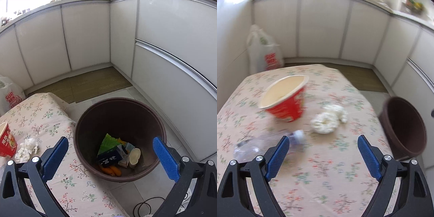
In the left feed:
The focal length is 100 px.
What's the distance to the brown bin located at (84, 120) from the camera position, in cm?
Around 31.9 centimetres
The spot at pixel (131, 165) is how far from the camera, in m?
Around 0.411 metres
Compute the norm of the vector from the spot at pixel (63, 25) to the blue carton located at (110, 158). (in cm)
Around 97.3 centimetres
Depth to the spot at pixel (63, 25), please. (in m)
Around 0.581 metres
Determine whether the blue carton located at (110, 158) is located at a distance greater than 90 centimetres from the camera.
No
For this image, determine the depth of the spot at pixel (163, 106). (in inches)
Around 21.8 inches
